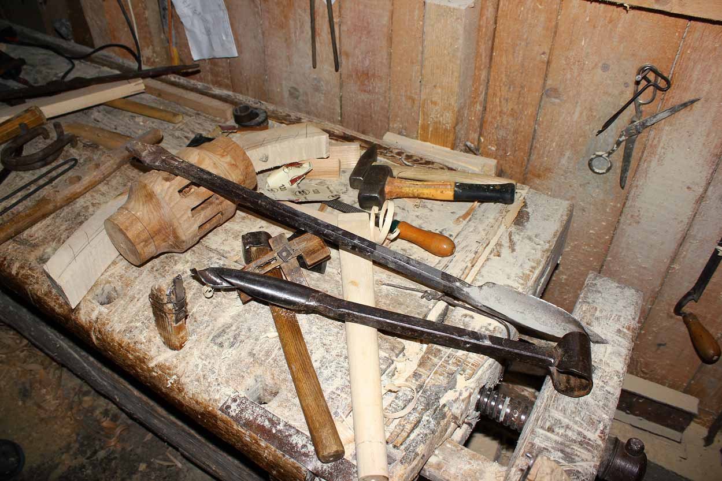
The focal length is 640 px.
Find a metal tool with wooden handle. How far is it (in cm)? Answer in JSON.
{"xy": [299, 362], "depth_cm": 95.4}
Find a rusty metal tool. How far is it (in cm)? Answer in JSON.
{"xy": [388, 257], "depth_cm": 101.5}
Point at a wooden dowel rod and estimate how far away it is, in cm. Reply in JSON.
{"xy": [145, 110], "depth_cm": 152.6}
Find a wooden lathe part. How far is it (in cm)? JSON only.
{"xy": [177, 203], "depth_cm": 106.9}
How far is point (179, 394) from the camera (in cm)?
98.1
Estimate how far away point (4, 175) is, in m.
1.323
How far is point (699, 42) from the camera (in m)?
1.090
